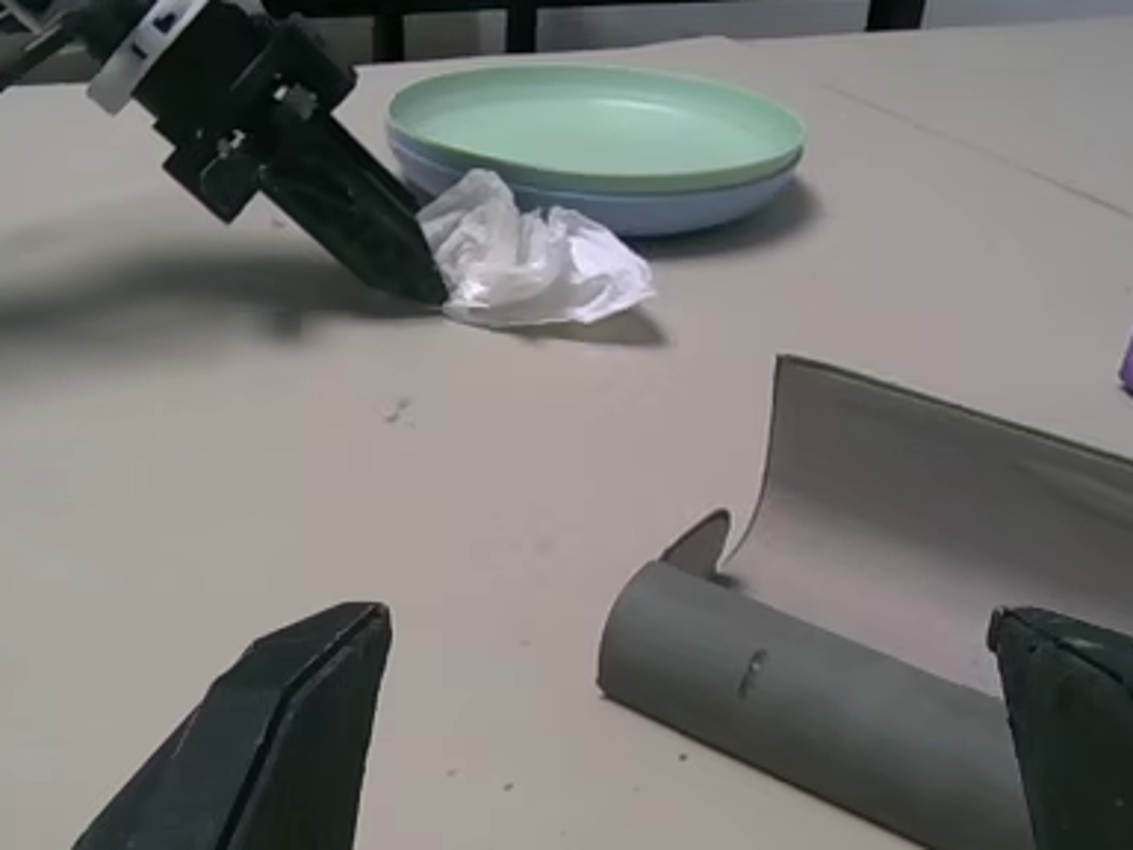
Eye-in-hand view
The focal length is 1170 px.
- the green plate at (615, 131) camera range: 56 cm
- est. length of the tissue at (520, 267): 8 cm
